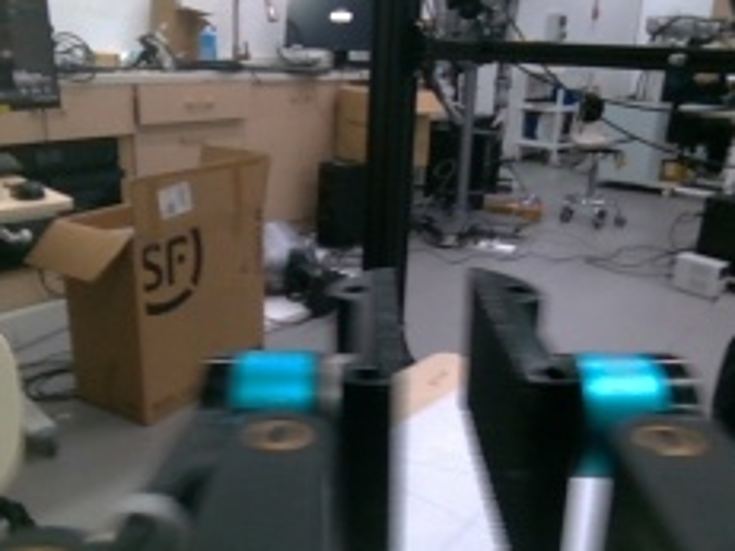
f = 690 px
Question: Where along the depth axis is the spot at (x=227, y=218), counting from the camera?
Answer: 6.4 ft

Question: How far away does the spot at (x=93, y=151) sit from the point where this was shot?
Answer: 8.7 ft

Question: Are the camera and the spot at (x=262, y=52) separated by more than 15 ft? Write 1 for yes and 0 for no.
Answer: 0

